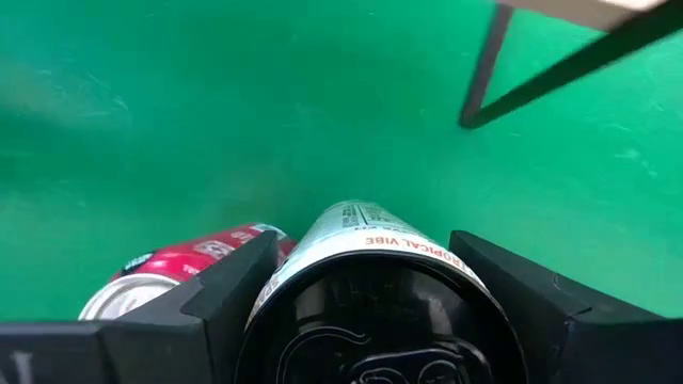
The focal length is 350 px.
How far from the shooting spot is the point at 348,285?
0.070 metres

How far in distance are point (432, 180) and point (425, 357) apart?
196 millimetres

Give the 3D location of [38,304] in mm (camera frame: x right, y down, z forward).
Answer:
(-263, 97, 298)

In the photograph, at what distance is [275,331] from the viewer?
7.1 cm

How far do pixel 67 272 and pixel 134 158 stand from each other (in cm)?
11.6

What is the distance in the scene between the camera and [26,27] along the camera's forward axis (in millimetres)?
306

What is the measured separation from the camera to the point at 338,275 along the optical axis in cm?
7.1

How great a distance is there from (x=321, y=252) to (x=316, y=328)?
1.5 centimetres

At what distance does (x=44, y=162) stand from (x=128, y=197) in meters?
0.089

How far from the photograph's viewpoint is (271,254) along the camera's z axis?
0.095m

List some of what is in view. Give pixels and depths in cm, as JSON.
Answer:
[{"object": "thin black shelf leg", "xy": [486, 74], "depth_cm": 24.9}, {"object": "silver can", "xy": [363, 240], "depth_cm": 7.6}]

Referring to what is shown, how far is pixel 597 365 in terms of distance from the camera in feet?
0.176

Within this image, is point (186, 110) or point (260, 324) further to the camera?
point (186, 110)

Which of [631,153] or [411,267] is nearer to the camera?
[411,267]

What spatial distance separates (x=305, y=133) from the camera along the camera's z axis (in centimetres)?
26.7

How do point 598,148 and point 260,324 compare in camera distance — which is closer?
point 260,324

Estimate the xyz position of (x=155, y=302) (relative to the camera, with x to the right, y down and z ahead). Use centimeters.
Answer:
(-3.4, 2.0, 6.4)

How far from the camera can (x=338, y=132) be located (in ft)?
0.865
